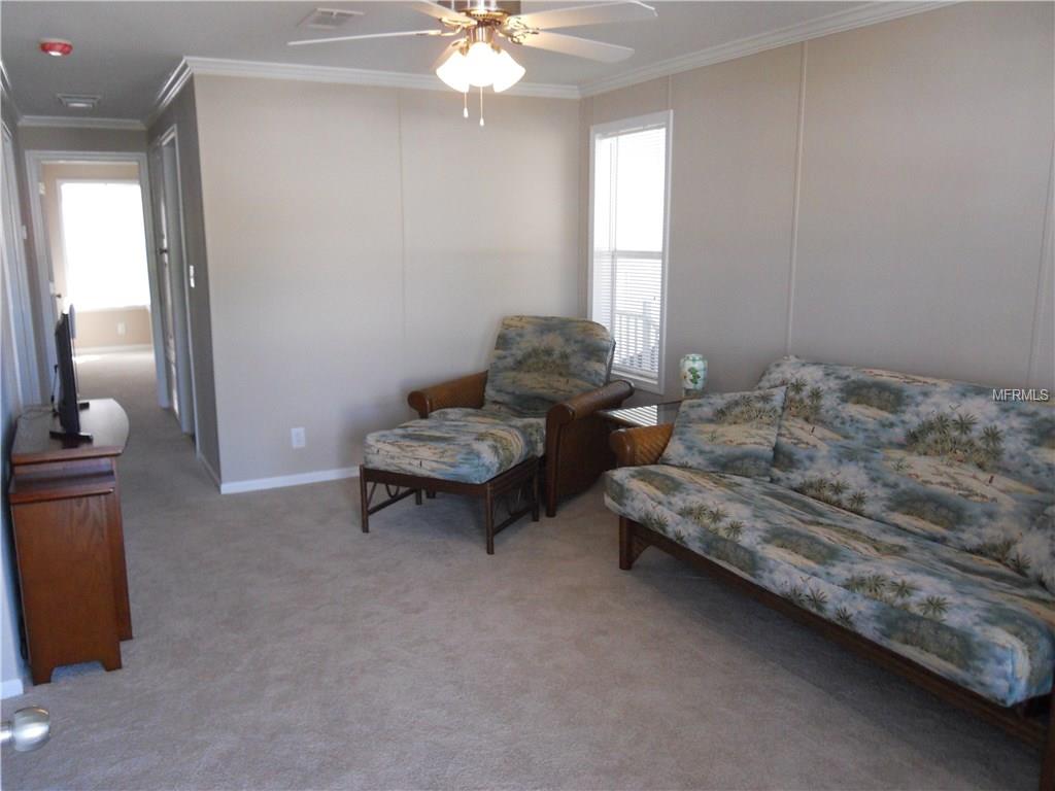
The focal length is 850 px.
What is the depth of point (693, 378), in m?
4.467
